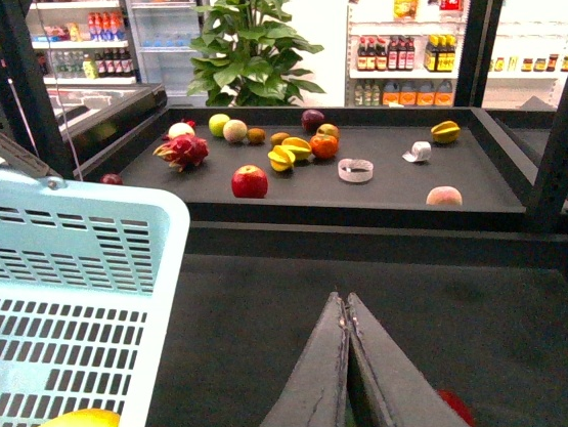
What is the distance between the back shelf at (x=382, y=191) and the basket at (x=75, y=217), measured point to point?
1: 31 inches 2: 21 inches
Answer: 1
How far back from the lens is the back shelf at (x=382, y=191)?
1: 126 inches 2: 41 inches 3: 72 inches
Answer: 2
Distance between point (x=213, y=124) and point (x=419, y=146) please
1: 27 inches 2: 74 inches 3: 45 inches 4: 16 inches
Answer: 1
Estimate the camera's range to the basket at (x=75, y=217).
1: 127 inches 2: 33 inches 3: 65 inches 4: 17 inches
Answer: 4
Depth reading at point (x=12, y=63)?
1: 16 inches 2: 32 inches
Answer: 2
Tell me the distance from the viewpoint to point (x=35, y=302).
1: 20 inches 2: 11 inches
Answer: 1
Along the viewing direction, how far away is point (x=419, y=146)?
1: 46 inches 2: 25 inches
Answer: 1
